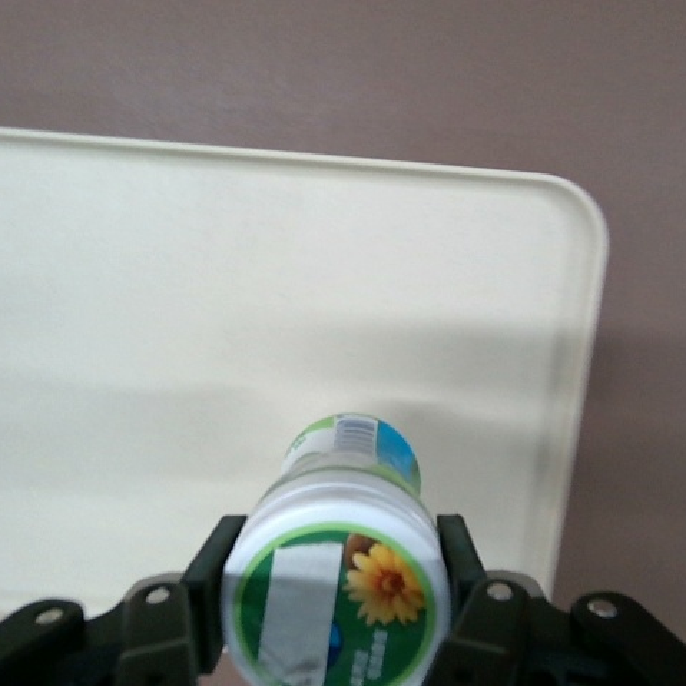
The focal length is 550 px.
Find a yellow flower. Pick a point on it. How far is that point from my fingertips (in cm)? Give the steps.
Where the fingertips would meet: pixel (344, 534), depth ≈ 15.5 cm
Yellow flower: pixel (383, 583), depth ≈ 12.1 cm
Forward = object depth − fingertip depth = 12.1 − 15.5 = -3.4 cm
Right of the fingertips ≈ 1.1 cm
Down from the fingertips ≈ -0.1 cm
Total distance = √(forward² + right² + down²) = √((-3.4)² + 1.1² + (-0.1)²) = 3.6 cm
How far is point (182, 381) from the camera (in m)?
0.29
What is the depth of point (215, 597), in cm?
11.9
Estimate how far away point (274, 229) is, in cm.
27.2
